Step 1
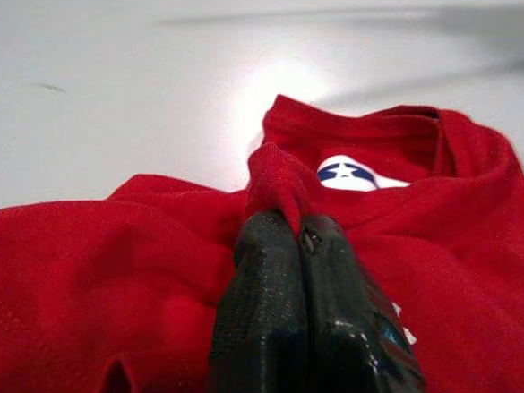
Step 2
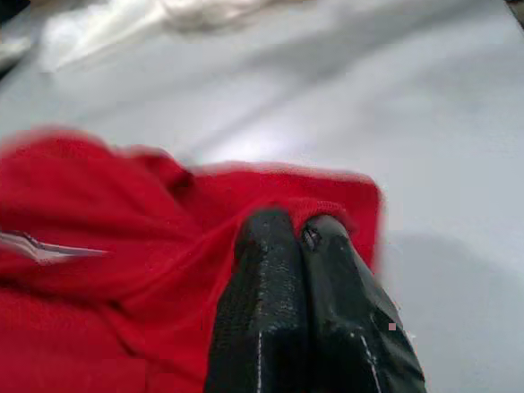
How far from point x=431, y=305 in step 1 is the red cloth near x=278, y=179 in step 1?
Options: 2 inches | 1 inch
2 inches
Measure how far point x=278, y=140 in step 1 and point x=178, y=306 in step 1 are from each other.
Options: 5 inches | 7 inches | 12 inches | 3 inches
5 inches
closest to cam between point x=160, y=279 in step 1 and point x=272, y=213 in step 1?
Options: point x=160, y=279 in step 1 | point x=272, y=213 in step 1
point x=272, y=213 in step 1
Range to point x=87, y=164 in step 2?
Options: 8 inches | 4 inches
8 inches
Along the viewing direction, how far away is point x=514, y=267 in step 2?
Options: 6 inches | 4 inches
6 inches
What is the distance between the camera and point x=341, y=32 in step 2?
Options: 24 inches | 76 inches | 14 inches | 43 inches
14 inches
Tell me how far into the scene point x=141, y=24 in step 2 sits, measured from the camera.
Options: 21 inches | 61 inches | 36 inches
21 inches
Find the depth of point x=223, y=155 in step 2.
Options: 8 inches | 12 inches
12 inches
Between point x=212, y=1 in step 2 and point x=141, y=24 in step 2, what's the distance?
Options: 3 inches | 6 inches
6 inches
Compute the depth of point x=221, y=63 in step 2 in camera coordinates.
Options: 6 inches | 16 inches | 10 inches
16 inches
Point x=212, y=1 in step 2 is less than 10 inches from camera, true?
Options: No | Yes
No
